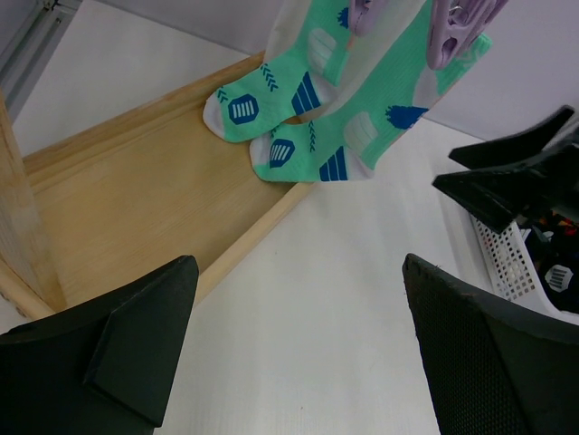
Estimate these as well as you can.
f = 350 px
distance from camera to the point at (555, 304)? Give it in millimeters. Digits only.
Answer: 622
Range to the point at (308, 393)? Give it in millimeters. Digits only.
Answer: 410
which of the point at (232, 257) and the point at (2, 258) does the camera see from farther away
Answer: point at (232, 257)
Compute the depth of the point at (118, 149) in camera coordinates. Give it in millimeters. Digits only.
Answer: 464
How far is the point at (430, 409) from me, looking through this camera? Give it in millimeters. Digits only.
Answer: 462
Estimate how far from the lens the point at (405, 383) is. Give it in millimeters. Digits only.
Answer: 466
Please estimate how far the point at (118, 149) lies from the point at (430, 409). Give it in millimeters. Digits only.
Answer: 536
